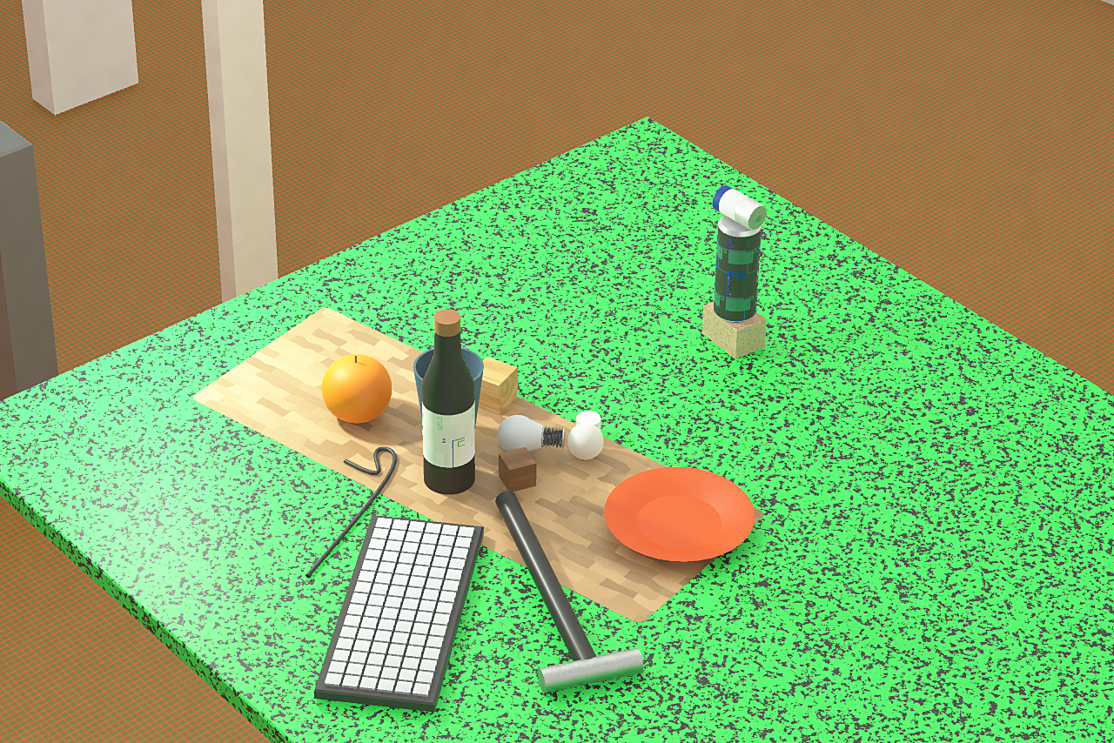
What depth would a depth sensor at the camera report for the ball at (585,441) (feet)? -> 11.0 feet
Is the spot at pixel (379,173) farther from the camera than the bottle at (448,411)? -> yep
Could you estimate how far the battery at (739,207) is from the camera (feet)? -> 11.3 feet
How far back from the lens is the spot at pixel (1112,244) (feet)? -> 17.8 feet
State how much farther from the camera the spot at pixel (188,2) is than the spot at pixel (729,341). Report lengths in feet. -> 8.5 feet
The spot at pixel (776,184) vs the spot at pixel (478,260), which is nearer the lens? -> the spot at pixel (478,260)
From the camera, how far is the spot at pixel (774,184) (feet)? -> 18.4 feet
